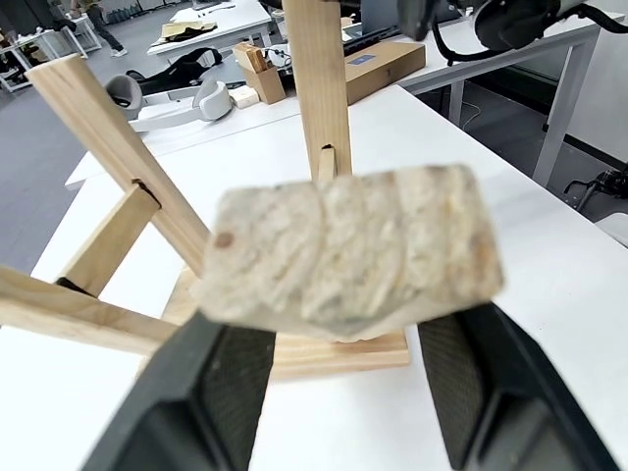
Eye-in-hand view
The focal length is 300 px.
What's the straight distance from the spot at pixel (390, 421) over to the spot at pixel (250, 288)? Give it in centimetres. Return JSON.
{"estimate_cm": 20.3}
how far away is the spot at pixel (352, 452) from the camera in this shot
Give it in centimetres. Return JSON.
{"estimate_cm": 20.6}
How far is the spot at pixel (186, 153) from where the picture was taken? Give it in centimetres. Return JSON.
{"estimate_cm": 55.3}
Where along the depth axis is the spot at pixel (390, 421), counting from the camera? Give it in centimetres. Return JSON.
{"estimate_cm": 21.4}
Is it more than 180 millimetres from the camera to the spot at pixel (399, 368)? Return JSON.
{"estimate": true}
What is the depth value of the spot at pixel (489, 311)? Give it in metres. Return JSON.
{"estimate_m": 0.066}
